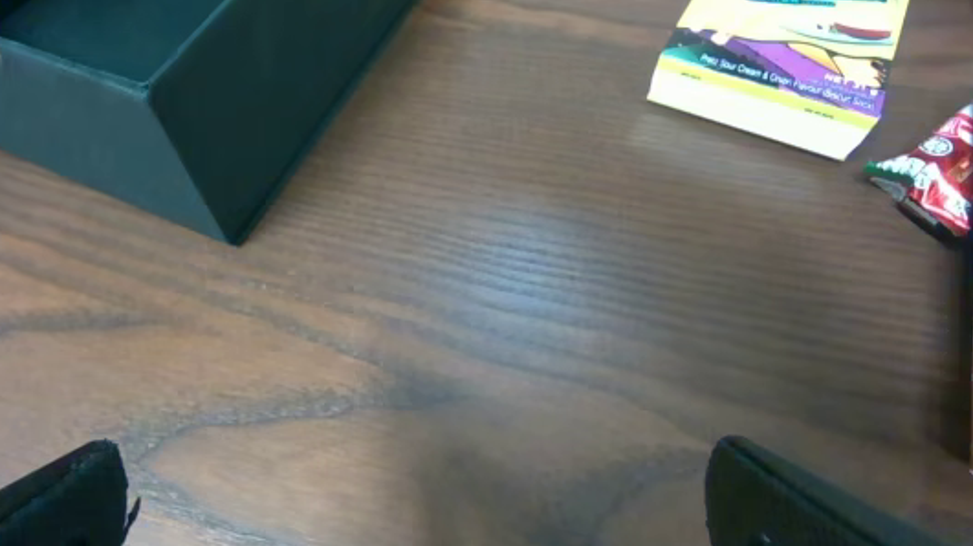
(1) If I tell the robot to shift its gripper rightward in the camera frame, will that help it reach the small red packet at pixel (944, 173)?
Solution: yes
(2) After trading the spots of the Pretz packet at pixel (796, 24) and the small red packet at pixel (944, 173), which way would the Pretz packet at pixel (796, 24) have moved in the picture, left or right?
Solution: right
